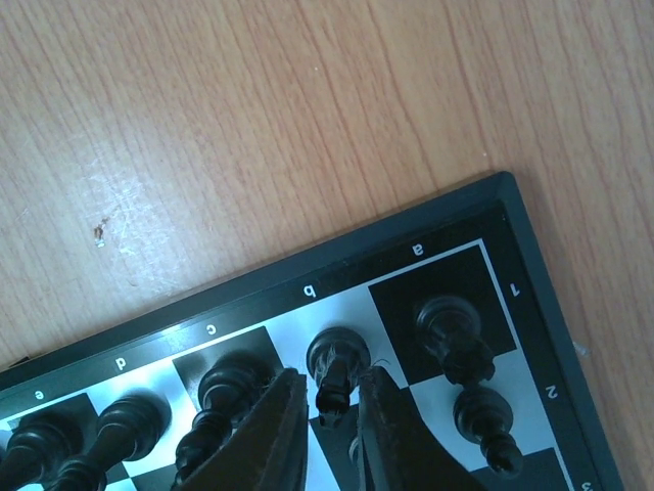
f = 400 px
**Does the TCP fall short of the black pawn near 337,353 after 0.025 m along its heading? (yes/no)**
no

